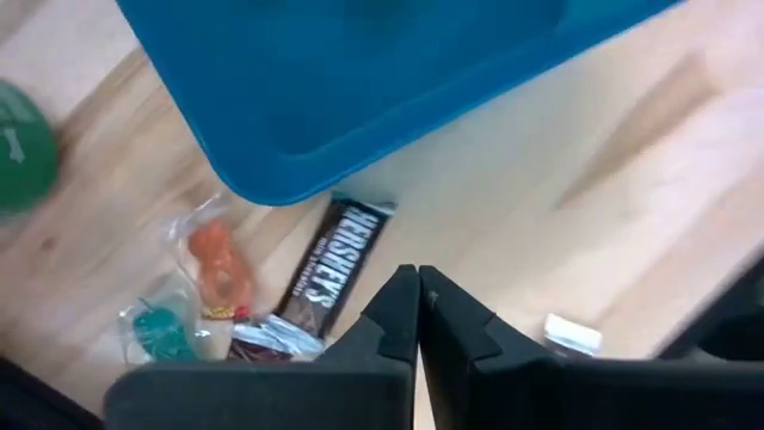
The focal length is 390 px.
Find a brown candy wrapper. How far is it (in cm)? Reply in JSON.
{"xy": [332, 262], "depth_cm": 19.4}
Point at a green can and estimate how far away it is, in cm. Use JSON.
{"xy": [28, 142], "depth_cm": 14.5}
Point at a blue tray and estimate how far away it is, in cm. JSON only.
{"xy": [312, 83], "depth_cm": 17.6}
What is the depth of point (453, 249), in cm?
20.5
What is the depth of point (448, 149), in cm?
19.4
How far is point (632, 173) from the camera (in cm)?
21.7
